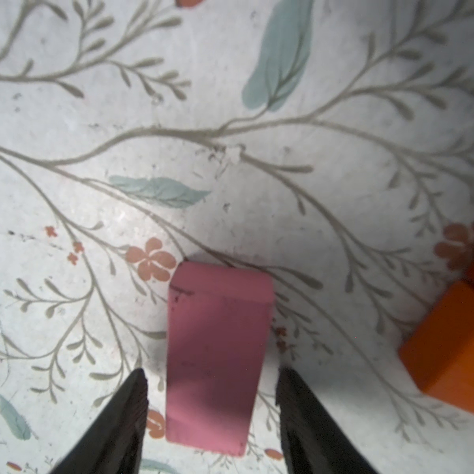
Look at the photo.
Q: State the gripper-frame displacement from the fingertips to the pink block at x=219, y=328.
A: right by 0.0 centimetres; up by 3.4 centimetres; back by 0.9 centimetres
